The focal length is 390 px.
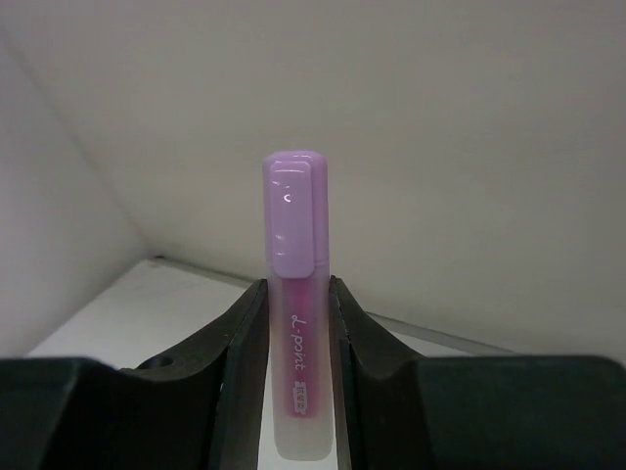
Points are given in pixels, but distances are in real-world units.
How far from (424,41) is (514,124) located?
0.327ft

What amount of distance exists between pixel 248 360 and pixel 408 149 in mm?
328

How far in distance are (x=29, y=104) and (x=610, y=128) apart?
0.886m

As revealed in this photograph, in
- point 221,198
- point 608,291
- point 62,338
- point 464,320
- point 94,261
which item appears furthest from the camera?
point 94,261

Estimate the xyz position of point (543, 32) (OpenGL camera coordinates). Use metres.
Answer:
(0.160, 0.143, -0.266)

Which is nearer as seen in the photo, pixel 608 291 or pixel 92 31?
pixel 608 291

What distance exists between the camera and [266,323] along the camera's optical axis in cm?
12.2

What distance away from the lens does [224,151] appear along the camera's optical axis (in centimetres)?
52.3

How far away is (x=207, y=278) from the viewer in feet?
2.436

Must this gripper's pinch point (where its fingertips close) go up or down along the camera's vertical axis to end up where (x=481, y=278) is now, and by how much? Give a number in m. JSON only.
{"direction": "down", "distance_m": 0.027}

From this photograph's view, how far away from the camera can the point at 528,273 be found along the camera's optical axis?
39.5 cm

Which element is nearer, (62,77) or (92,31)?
(92,31)

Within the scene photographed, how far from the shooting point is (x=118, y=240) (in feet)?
2.906

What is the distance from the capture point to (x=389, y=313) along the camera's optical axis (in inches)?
21.91

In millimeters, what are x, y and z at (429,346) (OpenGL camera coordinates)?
(150, -141, -501)

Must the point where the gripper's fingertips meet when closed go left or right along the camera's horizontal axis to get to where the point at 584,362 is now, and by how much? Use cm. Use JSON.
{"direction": "right", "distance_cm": 2.9}

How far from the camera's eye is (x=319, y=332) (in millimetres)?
147

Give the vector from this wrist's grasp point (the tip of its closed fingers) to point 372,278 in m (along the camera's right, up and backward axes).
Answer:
(0.083, -0.036, -0.378)

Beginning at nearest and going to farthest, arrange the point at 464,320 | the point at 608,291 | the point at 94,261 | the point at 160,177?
the point at 608,291, the point at 464,320, the point at 160,177, the point at 94,261

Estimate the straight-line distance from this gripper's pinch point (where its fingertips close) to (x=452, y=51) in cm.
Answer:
25.4

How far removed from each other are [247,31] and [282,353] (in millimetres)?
353

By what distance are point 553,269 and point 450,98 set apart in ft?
0.653

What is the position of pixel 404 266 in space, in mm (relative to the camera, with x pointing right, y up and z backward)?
(112, -36, -482)

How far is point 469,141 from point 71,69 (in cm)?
59.8

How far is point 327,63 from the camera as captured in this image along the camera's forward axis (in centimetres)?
36.5

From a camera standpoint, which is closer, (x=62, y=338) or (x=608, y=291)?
(x=608, y=291)

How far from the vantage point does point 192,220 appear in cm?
68.6
